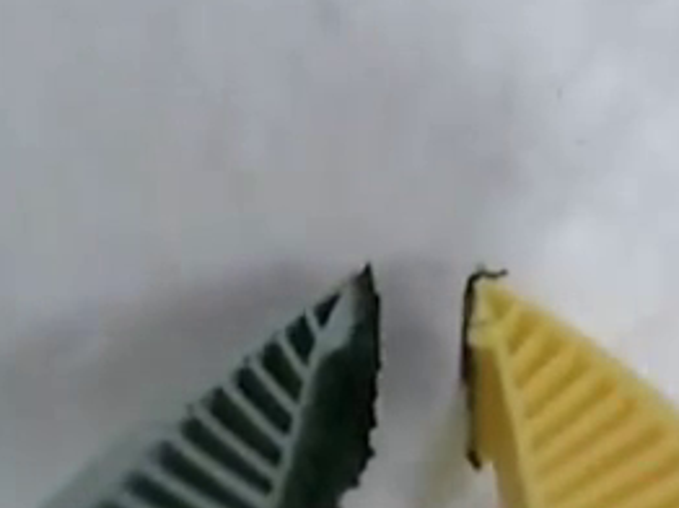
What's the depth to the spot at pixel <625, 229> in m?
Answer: 0.143
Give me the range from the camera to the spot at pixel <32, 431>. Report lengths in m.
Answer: 0.146
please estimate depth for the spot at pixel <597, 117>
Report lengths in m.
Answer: 0.143
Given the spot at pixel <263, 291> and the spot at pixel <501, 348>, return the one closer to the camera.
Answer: spot at pixel <501, 348>
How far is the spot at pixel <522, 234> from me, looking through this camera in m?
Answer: 0.143
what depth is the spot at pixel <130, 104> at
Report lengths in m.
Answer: 0.146
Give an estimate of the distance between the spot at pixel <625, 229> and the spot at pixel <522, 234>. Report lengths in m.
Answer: 0.013
